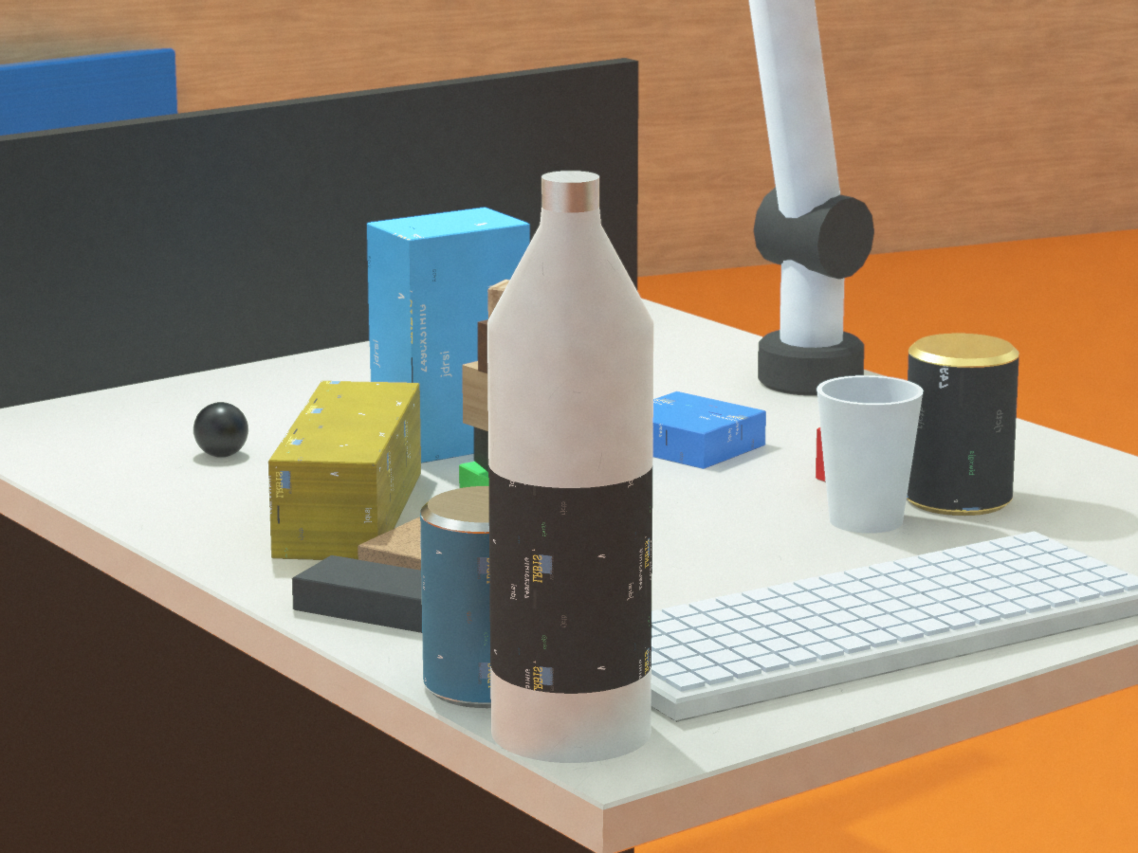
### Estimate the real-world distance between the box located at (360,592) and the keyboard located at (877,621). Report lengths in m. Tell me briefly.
Estimated: 0.31 m.

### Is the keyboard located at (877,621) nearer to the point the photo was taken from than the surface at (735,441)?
Yes.

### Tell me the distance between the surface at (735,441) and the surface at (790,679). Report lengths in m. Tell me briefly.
Around 0.46 m.

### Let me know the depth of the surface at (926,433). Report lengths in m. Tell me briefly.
The camera is 1.94 m from the surface at (926,433).

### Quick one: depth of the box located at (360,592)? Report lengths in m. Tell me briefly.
1.75 m from the camera.

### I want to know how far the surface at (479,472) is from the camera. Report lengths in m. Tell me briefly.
1.95 m, roughly.

